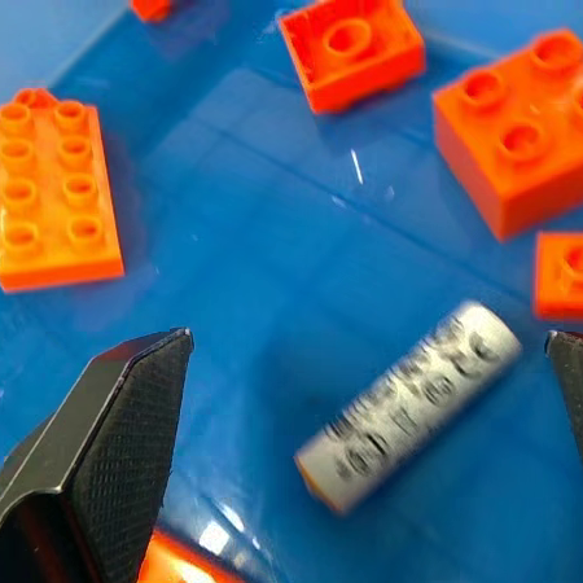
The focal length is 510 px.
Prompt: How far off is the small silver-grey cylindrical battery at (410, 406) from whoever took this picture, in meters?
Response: 0.098 m

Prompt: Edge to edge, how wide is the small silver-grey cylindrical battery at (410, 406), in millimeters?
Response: 15 mm

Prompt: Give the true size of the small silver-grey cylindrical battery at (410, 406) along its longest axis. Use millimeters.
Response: 50 mm

